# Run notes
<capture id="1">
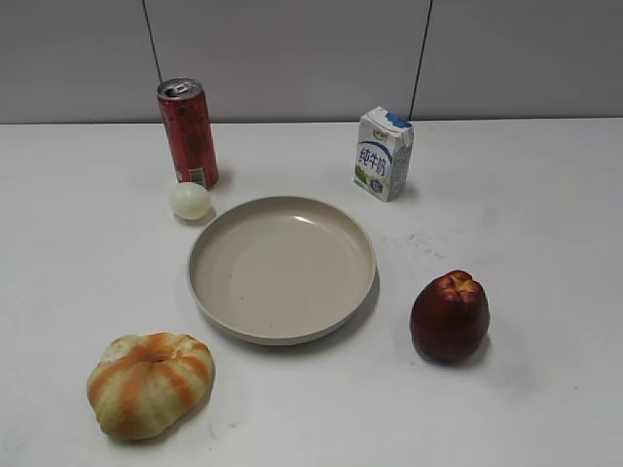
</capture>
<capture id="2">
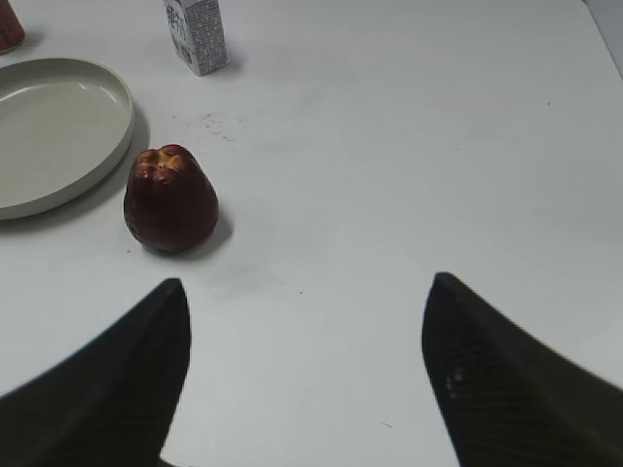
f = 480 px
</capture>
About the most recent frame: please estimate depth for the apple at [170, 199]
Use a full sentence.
The apple at [170, 199] appears at a camera distance of 34.5 centimetres.
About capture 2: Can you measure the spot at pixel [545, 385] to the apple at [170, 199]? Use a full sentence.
The straight-line distance between the spot at pixel [545, 385] and the apple at [170, 199] is 30.8 centimetres.
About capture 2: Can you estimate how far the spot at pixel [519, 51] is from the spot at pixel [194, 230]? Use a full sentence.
distance from the spot at pixel [194, 230] to the spot at pixel [519, 51] is roughly 41.9 centimetres
